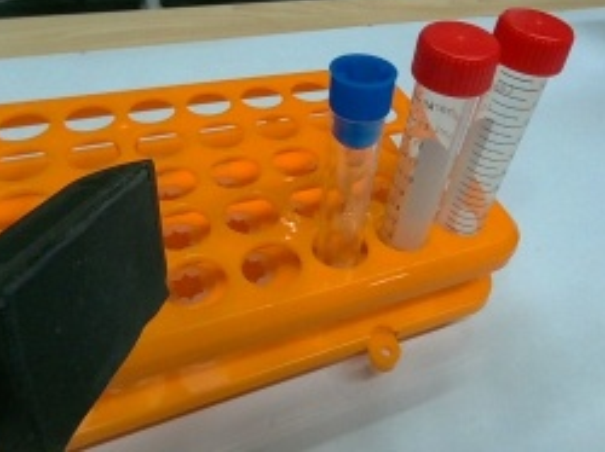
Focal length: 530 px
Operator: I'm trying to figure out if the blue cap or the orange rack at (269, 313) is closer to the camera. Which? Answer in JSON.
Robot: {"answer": "blue cap"}
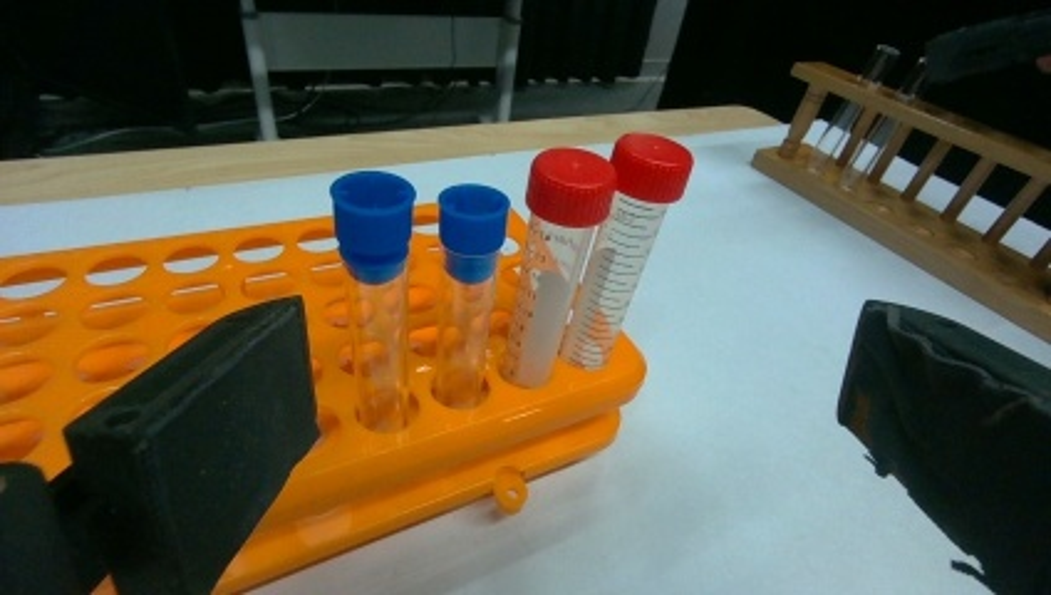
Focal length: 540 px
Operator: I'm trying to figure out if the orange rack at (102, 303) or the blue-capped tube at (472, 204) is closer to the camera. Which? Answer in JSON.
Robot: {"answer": "blue-capped tube"}
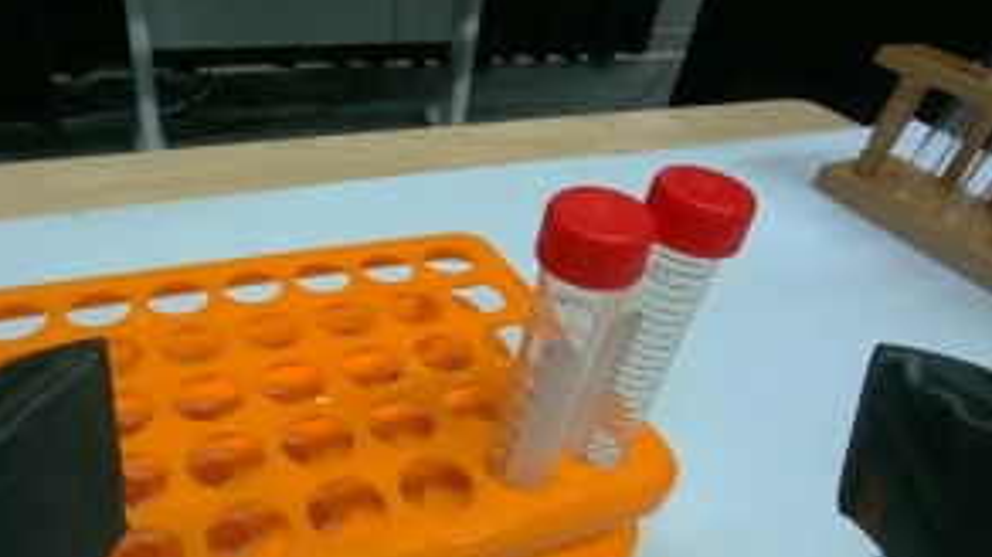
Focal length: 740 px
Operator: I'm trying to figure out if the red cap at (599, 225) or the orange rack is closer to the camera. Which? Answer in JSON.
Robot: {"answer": "red cap"}
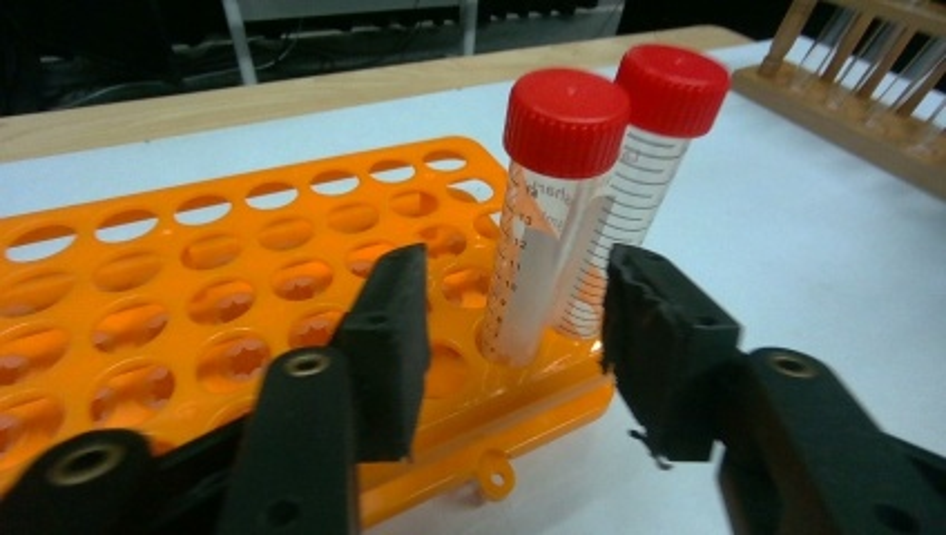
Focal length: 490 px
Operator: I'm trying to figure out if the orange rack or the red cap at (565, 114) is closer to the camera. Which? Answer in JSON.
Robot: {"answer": "red cap"}
